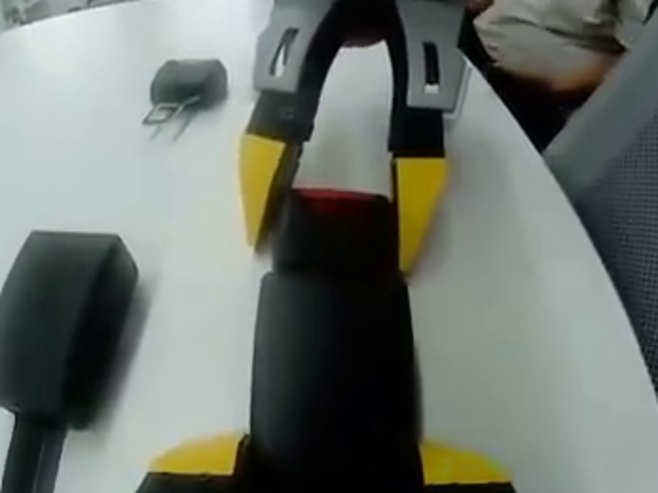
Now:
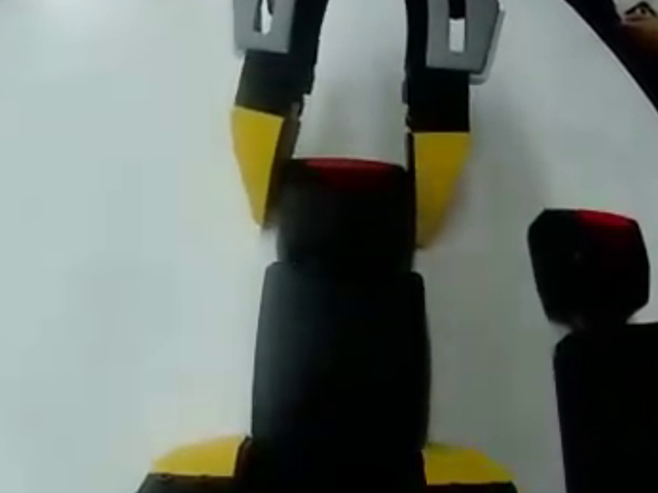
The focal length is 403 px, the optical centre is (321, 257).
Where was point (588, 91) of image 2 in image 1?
hidden
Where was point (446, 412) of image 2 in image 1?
[152, 360]
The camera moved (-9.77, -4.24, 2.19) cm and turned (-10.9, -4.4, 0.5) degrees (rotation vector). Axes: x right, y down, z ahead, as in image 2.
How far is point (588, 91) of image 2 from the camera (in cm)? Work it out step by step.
In image 1: hidden, so can't triangulate
Depth by eye ≈ 23.7 cm
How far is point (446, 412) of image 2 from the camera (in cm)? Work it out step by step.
In image 1: (152, 360)
Lens distortion: too large to triangulate
Depth by eye ≈ 13.0 cm
